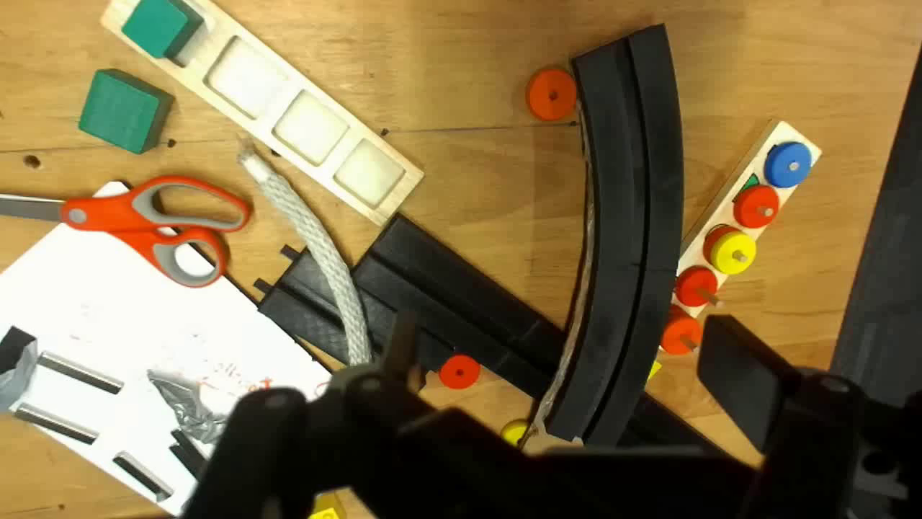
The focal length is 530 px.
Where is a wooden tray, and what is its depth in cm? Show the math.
Pixel: (266, 119)
Opposite edges: (240, 125), (286, 62)
Apparent size = √((286 - 240)² + (125 - 62)²) = 78 px
Physical size ≈ 5.4 cm
Depth = focal length × physical size / apparent size = 530 × 5.4 / 78 = 36.7 cm
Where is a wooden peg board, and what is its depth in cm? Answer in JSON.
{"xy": [697, 252], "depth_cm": 46.0}
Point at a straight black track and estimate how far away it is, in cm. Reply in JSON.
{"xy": [462, 288], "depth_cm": 43.6}
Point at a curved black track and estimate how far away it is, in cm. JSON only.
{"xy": [627, 238], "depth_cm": 40.3}
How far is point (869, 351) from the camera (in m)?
1.785
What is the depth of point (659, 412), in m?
0.522
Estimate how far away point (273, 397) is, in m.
0.106
